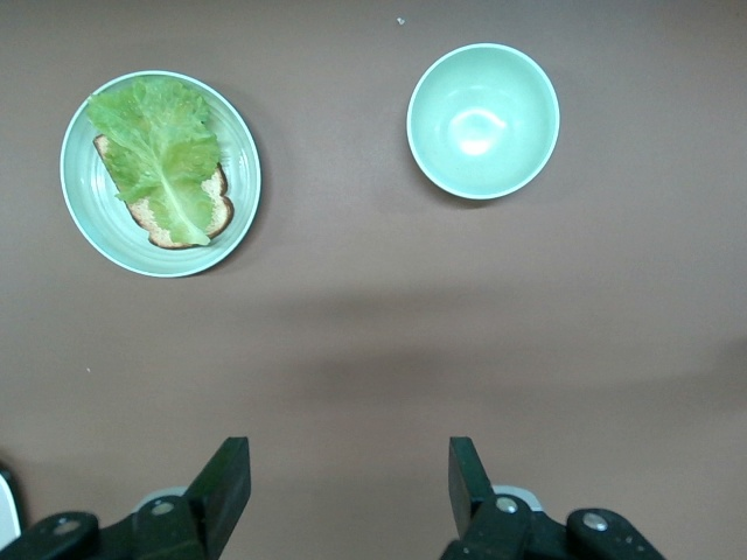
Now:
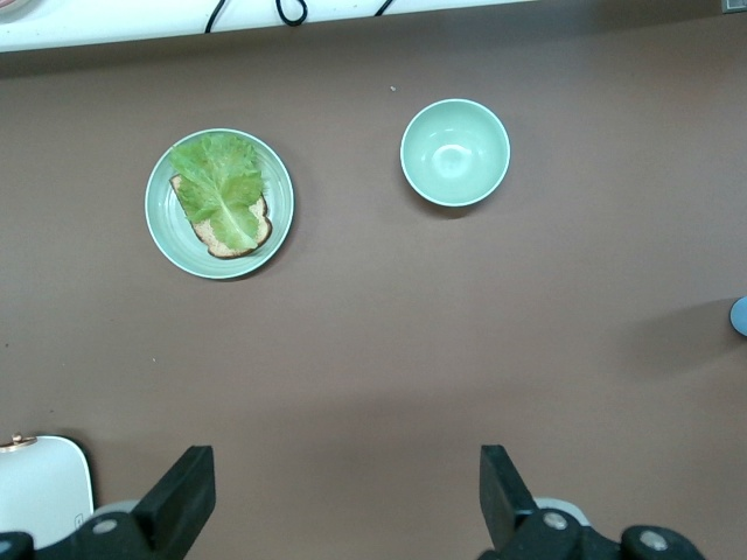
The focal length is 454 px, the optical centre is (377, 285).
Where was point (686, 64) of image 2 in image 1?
out of view
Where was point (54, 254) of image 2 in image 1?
out of view
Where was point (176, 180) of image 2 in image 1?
[102, 141]
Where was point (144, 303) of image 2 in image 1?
[71, 300]
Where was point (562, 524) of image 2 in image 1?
on the gripper
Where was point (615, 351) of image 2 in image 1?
[659, 384]
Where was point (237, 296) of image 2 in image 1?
[190, 297]
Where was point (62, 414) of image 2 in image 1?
out of view
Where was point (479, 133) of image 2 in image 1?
[517, 95]
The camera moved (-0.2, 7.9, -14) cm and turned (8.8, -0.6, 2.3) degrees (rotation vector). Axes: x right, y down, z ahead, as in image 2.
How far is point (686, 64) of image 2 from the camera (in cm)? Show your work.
Same point in image 1: out of view, so can't triangulate
Depth by eye ≈ 60.3 cm
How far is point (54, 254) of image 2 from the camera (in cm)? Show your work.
Same point in image 1: out of view, so can't triangulate
Depth by eye ≈ 62.6 cm
